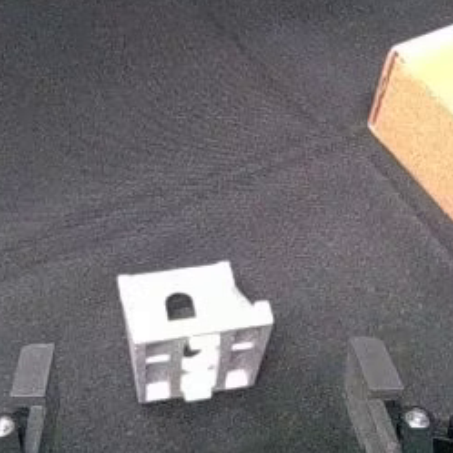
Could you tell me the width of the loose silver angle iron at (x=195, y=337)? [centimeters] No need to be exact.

That'd be about 4cm.

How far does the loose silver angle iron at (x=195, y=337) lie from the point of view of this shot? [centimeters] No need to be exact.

Close to 17cm.

